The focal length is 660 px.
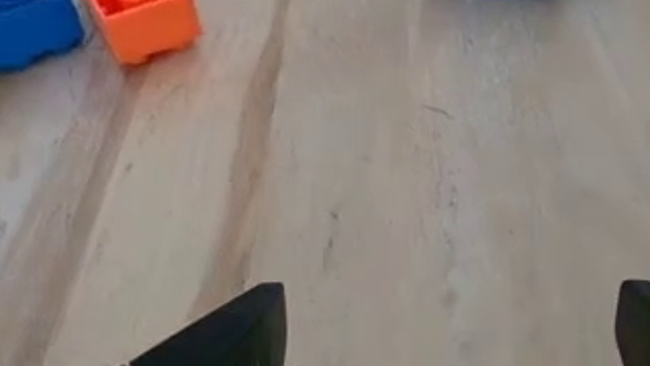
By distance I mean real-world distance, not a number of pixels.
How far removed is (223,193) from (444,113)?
3.06 inches

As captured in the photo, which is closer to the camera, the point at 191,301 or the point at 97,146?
the point at 191,301

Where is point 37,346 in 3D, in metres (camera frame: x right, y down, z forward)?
(-0.073, 0.042, 0.175)

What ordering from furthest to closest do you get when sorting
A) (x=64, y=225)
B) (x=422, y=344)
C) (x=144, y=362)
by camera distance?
(x=64, y=225)
(x=422, y=344)
(x=144, y=362)

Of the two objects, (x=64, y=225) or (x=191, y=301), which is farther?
(x=64, y=225)

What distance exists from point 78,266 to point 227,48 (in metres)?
0.102

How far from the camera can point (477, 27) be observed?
0.254m

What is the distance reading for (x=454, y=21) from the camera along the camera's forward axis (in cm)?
25.8

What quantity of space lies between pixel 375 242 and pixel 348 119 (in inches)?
2.05

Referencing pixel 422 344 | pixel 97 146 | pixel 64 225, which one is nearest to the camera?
pixel 422 344

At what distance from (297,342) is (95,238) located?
7.0cm

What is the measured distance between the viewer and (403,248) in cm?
18.6

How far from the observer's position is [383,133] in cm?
21.8

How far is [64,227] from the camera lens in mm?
200

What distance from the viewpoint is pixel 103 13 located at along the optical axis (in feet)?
0.779

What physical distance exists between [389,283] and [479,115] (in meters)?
0.074

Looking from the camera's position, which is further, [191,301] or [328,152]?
[328,152]

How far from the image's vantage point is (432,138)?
215 mm

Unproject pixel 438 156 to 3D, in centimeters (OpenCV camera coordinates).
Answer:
(3.7, -0.8, 21.0)

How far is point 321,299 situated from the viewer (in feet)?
0.581

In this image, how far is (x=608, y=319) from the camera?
16.6 centimetres

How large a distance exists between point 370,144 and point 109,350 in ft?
0.323

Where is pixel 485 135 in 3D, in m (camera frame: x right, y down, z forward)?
(0.053, -0.015, 0.214)
